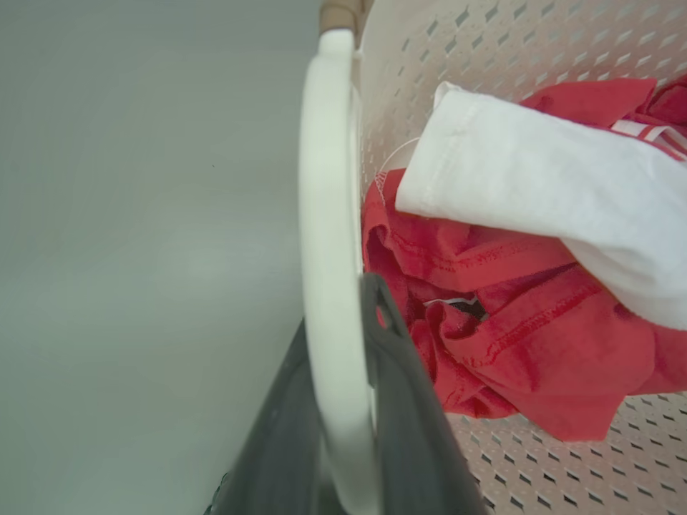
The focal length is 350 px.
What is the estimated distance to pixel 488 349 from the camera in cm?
15.2

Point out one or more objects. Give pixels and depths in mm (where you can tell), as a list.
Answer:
- red garment (534, 343): 147 mm
- white garment (569, 199)

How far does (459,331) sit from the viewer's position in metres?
0.16

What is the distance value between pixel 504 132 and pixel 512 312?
0.243ft

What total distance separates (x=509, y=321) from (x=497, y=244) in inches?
1.42

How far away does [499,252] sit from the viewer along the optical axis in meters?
0.14

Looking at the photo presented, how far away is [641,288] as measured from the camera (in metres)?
0.12

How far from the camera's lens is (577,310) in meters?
0.14

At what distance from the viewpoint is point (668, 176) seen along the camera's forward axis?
117 millimetres

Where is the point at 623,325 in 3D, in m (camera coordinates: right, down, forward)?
(0.114, 0.028, 0.136)

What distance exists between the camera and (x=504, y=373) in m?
0.15

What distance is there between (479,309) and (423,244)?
0.152 ft

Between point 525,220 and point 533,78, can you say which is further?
point 533,78

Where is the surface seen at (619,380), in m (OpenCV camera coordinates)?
(0.116, 0.052, 0.139)

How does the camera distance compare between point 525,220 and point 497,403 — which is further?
point 497,403

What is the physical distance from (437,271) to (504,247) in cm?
2.8

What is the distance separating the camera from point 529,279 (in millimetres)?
149

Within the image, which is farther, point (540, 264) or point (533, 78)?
point (533, 78)
